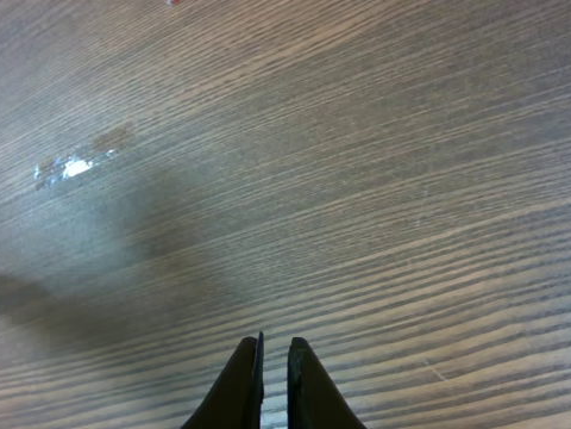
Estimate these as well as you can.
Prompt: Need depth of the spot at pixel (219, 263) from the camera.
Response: approximately 0.240 m

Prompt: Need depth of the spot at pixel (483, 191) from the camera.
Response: approximately 0.202 m

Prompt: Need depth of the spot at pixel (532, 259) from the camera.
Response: approximately 0.197 m

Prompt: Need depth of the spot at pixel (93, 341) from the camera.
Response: approximately 0.266 m

